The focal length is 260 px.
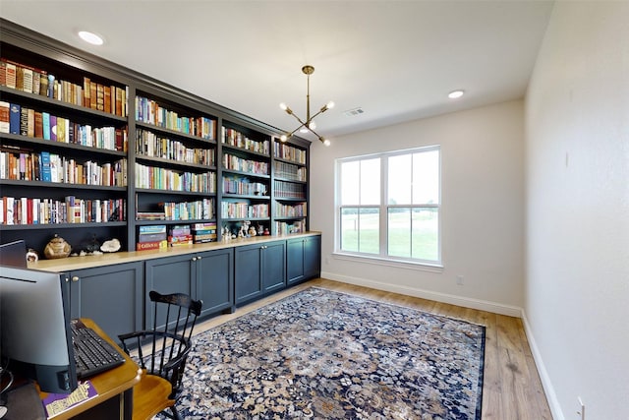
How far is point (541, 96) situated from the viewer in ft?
7.04

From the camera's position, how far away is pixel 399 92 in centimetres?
296

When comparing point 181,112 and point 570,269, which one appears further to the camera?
point 181,112

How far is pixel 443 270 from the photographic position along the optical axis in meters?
3.62

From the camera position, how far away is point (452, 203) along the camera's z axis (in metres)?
3.57

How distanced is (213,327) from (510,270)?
3.57 metres

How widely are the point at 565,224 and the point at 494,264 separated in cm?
199

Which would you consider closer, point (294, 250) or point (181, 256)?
point (181, 256)

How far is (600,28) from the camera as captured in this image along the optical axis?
3.56 feet

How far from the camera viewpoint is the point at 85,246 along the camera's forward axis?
2424 millimetres

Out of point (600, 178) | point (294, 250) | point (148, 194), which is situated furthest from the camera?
point (294, 250)

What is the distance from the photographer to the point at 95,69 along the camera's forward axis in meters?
2.30

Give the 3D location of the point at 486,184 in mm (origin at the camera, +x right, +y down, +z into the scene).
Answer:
(2221, -331, 3326)

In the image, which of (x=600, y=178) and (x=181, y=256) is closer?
(x=600, y=178)

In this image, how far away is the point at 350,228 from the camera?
4.64m

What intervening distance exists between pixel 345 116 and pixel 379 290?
2.73m

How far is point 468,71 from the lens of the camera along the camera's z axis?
249 cm

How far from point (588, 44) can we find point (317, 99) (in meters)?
2.35

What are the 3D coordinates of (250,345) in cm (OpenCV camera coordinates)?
(-60, 127, 241)

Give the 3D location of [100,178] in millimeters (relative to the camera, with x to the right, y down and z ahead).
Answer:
(-2026, -298, 2434)

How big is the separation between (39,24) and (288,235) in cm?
337

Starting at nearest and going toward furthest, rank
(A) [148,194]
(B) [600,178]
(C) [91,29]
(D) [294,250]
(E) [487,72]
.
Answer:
1. (B) [600,178]
2. (C) [91,29]
3. (E) [487,72]
4. (A) [148,194]
5. (D) [294,250]

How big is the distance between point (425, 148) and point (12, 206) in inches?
176
